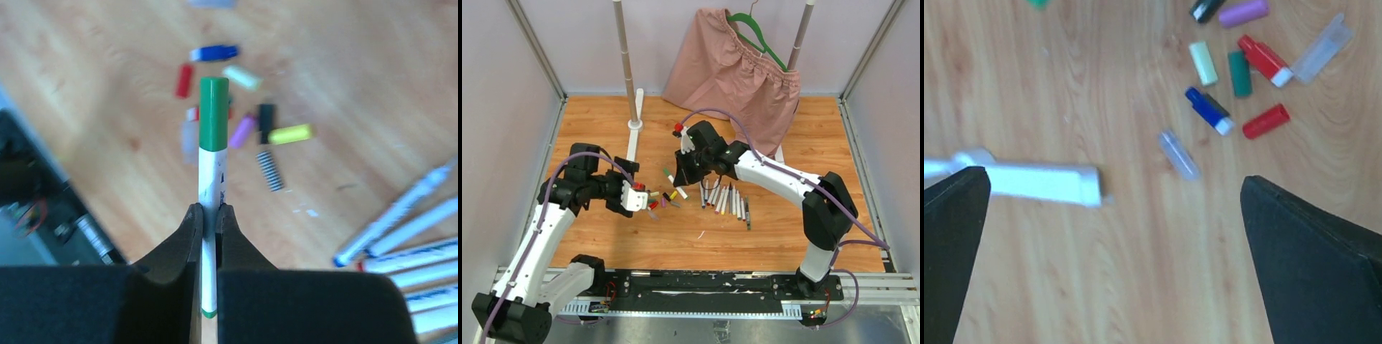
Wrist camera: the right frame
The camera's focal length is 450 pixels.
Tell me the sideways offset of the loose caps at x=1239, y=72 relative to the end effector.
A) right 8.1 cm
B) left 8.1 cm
A

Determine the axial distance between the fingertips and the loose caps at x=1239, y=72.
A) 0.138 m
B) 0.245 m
A

